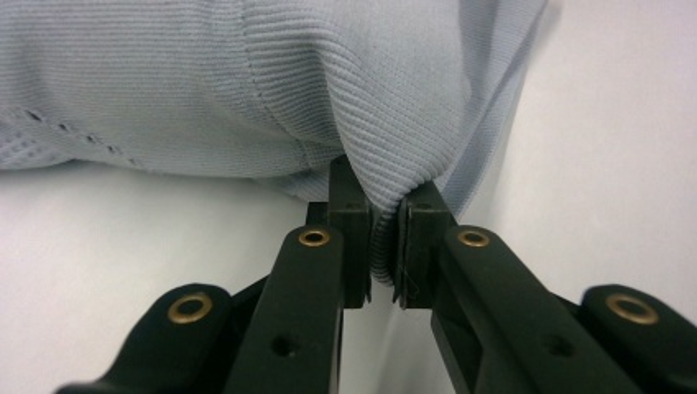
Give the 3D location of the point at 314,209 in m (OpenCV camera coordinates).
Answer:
(-0.009, 0.003, 0.100)

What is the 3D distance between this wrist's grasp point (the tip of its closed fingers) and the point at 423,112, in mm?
31

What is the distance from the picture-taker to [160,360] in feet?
0.162

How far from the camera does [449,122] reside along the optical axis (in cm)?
10.4

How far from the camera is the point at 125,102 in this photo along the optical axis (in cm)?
11.8

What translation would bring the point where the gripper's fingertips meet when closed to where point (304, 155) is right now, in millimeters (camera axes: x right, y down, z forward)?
(-25, -17, 13)

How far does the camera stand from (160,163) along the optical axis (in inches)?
5.37

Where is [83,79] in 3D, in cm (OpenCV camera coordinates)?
(-8.2, -3.6, 10.9)

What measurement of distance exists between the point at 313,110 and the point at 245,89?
19 mm

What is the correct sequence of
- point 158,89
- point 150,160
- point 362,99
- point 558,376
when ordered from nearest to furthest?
point 558,376 → point 362,99 → point 158,89 → point 150,160

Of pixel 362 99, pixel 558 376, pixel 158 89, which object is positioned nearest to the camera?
pixel 558 376

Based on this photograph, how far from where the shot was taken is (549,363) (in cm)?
4.7

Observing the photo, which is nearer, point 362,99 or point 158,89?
point 362,99

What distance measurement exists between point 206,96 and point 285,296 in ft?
0.239

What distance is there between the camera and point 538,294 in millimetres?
60

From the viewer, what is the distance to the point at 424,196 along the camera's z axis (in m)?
0.091

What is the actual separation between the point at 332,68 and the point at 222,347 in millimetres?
66

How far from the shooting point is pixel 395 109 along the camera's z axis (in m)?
0.094

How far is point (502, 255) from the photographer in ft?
0.234

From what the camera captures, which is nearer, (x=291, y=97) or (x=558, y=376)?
(x=558, y=376)

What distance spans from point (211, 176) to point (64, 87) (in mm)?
53

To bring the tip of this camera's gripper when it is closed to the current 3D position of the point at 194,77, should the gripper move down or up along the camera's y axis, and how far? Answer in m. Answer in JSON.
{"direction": "up", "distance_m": 0.036}

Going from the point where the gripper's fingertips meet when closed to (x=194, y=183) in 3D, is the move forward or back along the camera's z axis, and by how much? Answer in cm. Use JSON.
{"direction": "forward", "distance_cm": 3.0}

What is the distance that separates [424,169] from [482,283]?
41mm

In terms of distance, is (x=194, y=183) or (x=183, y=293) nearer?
(x=183, y=293)

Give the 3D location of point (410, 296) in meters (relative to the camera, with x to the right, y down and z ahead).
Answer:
(0.015, 0.025, 0.090)

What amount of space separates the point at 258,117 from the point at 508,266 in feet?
0.253
